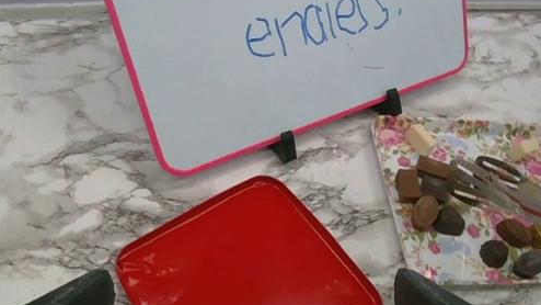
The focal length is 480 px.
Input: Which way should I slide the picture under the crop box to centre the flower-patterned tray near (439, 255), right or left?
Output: left
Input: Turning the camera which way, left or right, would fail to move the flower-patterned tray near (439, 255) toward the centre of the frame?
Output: left
